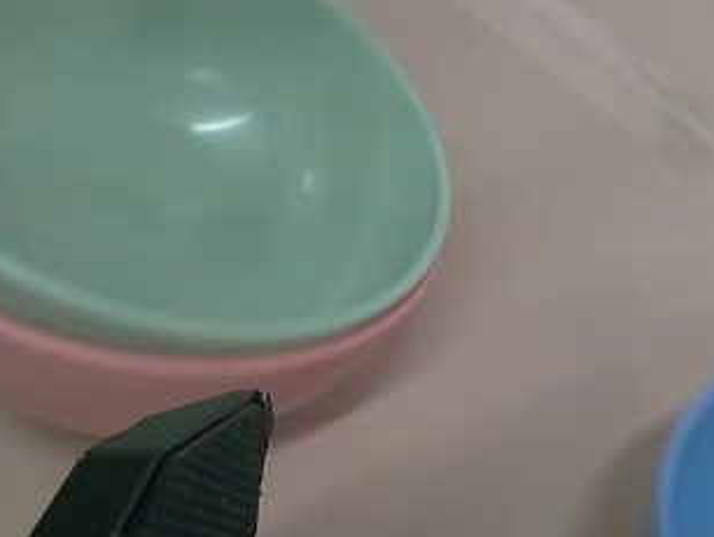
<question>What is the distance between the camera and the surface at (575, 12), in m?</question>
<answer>0.433 metres</answer>
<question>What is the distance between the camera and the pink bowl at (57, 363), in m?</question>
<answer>0.180 metres</answer>
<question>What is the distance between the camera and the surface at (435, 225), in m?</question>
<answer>0.226 metres</answer>
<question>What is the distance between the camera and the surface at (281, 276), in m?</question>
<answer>0.261 metres</answer>
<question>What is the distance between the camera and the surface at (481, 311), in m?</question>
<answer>0.277 metres</answer>
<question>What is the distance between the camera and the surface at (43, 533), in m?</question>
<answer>0.071 metres</answer>
